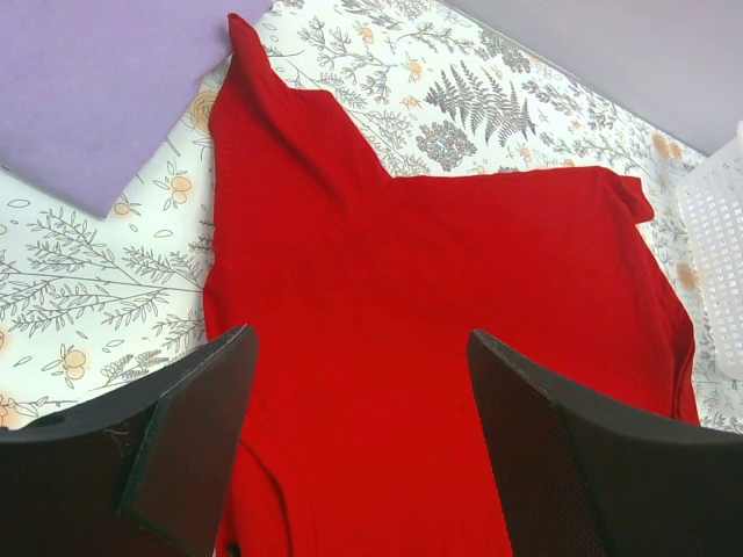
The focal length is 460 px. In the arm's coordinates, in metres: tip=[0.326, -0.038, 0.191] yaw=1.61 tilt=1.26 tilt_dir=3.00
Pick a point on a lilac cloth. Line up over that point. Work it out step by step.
Lilac cloth: pixel (101, 76)
Where the gripper would land: (231, 387)
Offset right in the image ≈ -0.106 m
Offset up in the image ≈ 0.186 m
Image right, in the arm's axes = (cos(yaw), sin(yaw)) = (cos(1.61), sin(1.61)) = (-0.039, 0.999)
Image up, in the arm's axes = (-sin(yaw), cos(yaw)) = (-0.999, -0.039)
Move = offset right * image right + offset up * image up = -0.106 * (-0.039, 0.999) + 0.186 * (-0.999, -0.039) = (-0.182, -0.113) m
Goal = tip + move = (0.326, -0.038) + (-0.182, -0.113) = (0.144, -0.151) m
Length of the move = sqrt((-0.182)^2 + (-0.113)^2) = 0.214 m
Lined up to begin with (within 0.02 m)? 0.214 >= 0.02, so no
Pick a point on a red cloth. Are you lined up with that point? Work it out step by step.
Red cloth: pixel (365, 273)
Where the gripper would land: (231, 387)
Offset right in the image ≈ 0.096 m
Offset up in the image ≈ 0.093 m
Image right, in the arm's axes = (cos(yaw), sin(yaw)) = (cos(1.61), sin(1.61)) = (-0.039, 0.999)
Image up, in the arm's axes = (-sin(yaw), cos(yaw)) = (-0.999, -0.039)
Move = offset right * image right + offset up * image up = 0.096 * (-0.039, 0.999) + 0.093 * (-0.999, -0.039) = (-0.097, 0.092) m
Goal = tip + move = (0.326, -0.038) + (-0.097, 0.092) = (0.229, 0.054) m
Length of the move = sqrt((-0.097)^2 + 0.092^2) = 0.134 m
Lined up (within 0.02 m)? 0.134 >= 0.02, so no
